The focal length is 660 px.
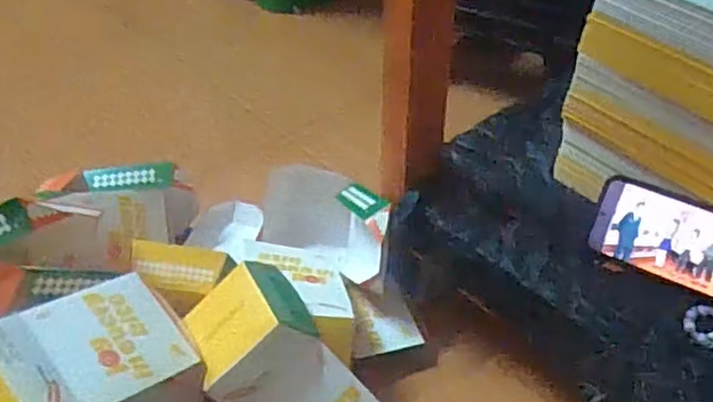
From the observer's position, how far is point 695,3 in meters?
0.535

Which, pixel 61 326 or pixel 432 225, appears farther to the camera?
pixel 432 225

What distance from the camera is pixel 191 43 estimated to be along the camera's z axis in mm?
1384

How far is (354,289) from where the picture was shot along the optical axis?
740 millimetres

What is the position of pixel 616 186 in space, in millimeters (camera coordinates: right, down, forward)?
(246, -14, 621)

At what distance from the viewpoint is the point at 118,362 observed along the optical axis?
55.1cm

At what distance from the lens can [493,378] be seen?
736 mm

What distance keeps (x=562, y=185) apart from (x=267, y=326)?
0.346m

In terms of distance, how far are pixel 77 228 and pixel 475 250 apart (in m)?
0.441

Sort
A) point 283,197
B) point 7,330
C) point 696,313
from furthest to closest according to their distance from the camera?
point 283,197, point 696,313, point 7,330

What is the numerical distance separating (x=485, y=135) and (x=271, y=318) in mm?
350

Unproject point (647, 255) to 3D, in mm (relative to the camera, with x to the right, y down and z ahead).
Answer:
(272, 51, 613)

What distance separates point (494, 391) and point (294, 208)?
318 millimetres

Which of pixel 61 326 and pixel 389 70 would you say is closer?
pixel 61 326

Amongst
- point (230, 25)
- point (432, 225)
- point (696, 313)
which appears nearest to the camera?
point (696, 313)

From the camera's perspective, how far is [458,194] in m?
0.701

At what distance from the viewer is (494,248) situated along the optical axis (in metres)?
0.645

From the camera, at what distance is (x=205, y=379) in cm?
59.3

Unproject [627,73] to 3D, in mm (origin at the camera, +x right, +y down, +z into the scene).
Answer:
(250, -117, 604)

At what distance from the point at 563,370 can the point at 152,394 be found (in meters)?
0.370

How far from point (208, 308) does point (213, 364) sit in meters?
0.058

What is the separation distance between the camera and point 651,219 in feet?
1.995

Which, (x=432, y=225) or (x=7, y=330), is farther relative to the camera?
(x=432, y=225)
